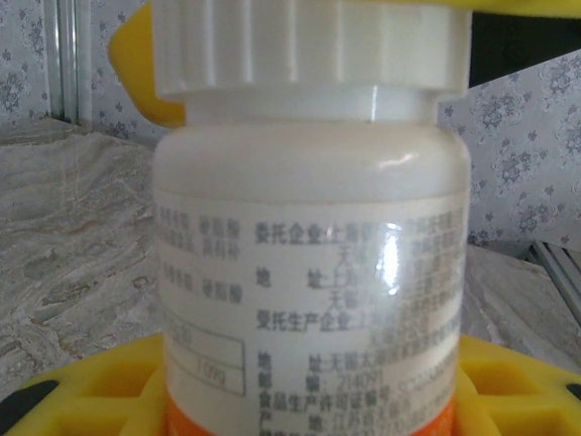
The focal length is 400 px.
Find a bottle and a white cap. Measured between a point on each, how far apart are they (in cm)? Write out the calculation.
Bottle: pixel (311, 183), depth ≈ 4.5 cm
White cap: pixel (248, 47), depth ≈ 4.6 cm
Offset across the image ≈ 1.7 cm
Depth offset = 4.6 - 4.5 = 0.1 cm
Straight-line distance = sqrt(offset across the image^2 + depth offset^2) = sqrt(1.7^2 + 0.1^2) = 1.7 cm
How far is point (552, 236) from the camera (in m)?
0.584
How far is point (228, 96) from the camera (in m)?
0.049
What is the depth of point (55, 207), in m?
0.384
